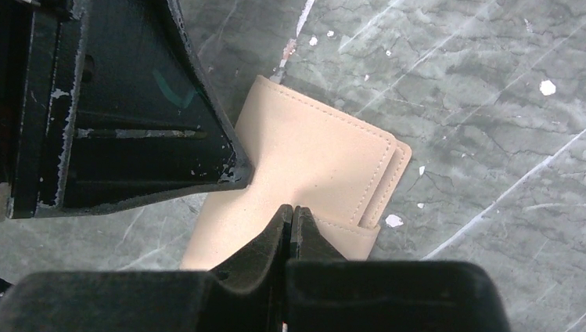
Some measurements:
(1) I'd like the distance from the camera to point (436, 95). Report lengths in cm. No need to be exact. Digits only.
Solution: 16
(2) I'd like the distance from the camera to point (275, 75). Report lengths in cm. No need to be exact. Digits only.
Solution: 17
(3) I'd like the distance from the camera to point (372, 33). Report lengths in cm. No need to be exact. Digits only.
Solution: 16
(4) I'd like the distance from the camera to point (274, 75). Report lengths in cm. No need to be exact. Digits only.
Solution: 17
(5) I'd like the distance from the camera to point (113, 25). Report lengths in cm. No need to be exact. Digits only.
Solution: 9
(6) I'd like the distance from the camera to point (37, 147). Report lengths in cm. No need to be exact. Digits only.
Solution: 8
